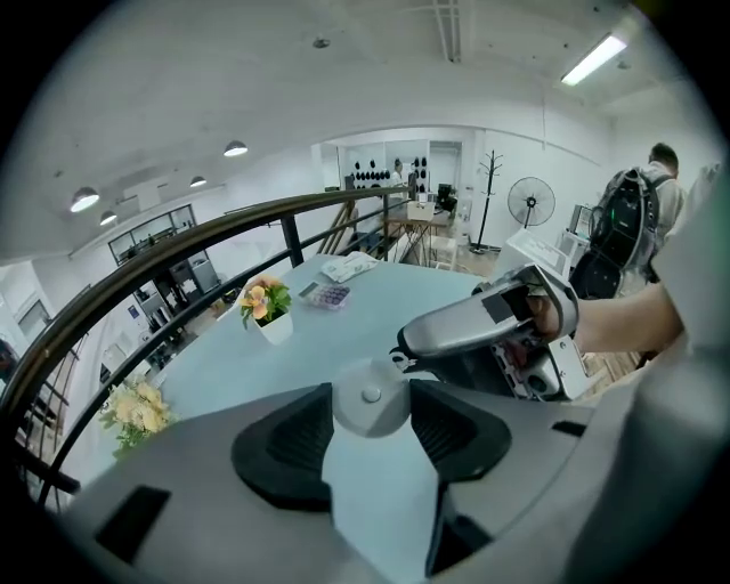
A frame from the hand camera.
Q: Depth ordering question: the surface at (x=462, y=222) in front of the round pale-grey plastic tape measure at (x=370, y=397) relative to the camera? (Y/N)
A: N.
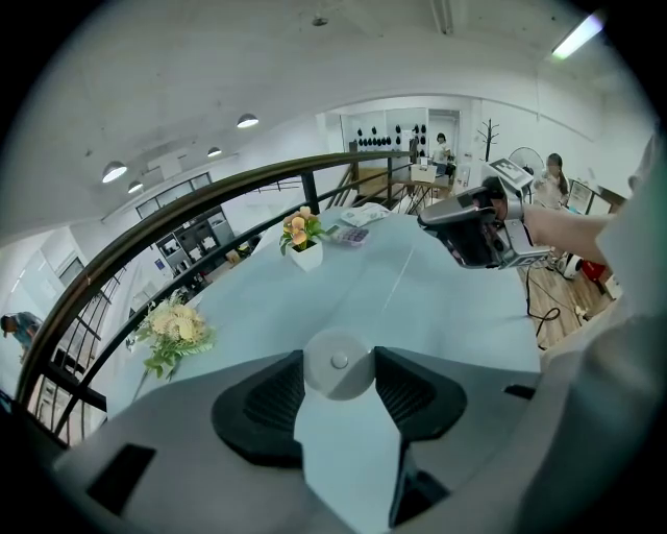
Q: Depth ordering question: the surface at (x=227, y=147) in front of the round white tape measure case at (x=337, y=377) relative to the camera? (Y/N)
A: N.
